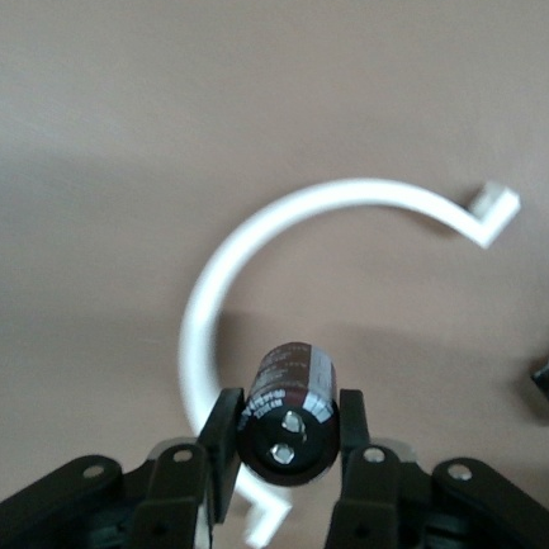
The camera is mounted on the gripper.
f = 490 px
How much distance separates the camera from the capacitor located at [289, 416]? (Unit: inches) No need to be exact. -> 6 inches
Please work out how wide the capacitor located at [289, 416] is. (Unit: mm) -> 28 millimetres
